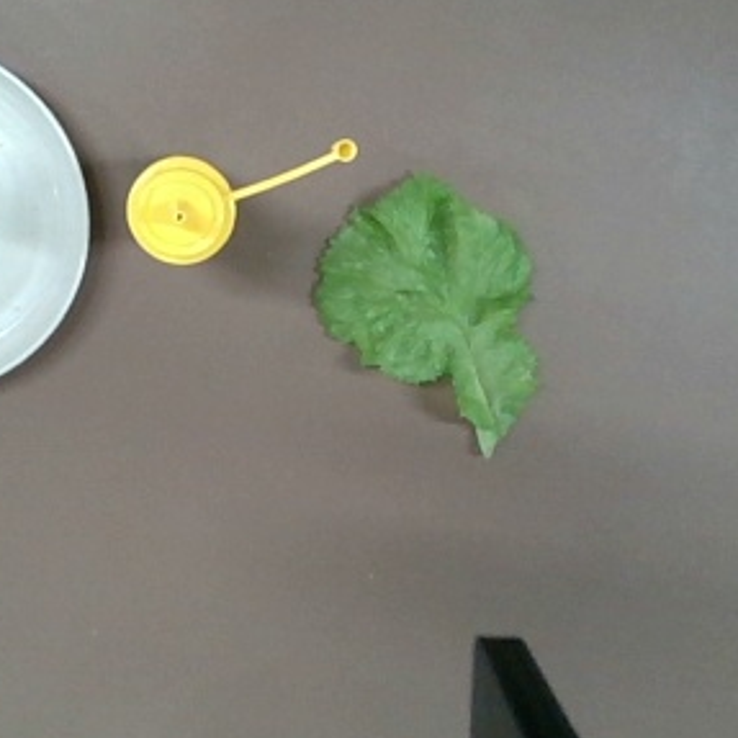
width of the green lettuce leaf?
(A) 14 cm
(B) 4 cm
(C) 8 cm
A
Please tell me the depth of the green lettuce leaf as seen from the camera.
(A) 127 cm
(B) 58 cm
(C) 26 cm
B
